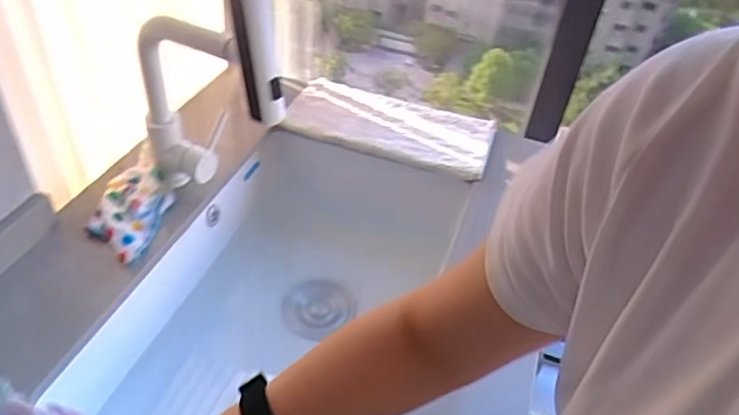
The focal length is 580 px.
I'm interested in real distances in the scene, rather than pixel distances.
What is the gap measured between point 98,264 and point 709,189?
2.171 ft

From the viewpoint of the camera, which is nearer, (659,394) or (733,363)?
(733,363)

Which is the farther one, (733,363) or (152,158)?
(152,158)

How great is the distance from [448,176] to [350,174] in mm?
154

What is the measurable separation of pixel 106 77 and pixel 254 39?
0.356m

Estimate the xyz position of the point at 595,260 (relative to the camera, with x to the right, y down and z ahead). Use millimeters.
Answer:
(100, 23, 256)

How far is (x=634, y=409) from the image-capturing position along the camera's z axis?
0.242 m

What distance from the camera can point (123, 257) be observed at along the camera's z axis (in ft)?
2.199

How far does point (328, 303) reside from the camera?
2.810ft

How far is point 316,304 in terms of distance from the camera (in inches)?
33.64

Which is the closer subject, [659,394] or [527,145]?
[659,394]

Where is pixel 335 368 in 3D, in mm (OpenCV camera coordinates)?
(-23, 110, 397)

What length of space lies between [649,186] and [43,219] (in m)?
0.661

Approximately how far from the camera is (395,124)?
920mm

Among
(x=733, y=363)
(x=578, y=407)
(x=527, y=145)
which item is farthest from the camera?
(x=527, y=145)

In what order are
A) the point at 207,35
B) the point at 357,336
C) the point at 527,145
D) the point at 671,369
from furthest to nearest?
the point at 527,145 > the point at 207,35 > the point at 357,336 > the point at 671,369

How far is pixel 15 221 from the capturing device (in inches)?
25.27

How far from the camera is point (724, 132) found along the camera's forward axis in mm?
213

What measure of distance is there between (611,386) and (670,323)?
4.5 centimetres

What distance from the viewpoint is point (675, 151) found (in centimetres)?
22.2

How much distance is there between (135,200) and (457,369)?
493 millimetres

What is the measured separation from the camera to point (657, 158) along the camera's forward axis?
22.7 cm

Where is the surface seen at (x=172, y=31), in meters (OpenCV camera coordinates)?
(-0.202, -0.181, 0.595)
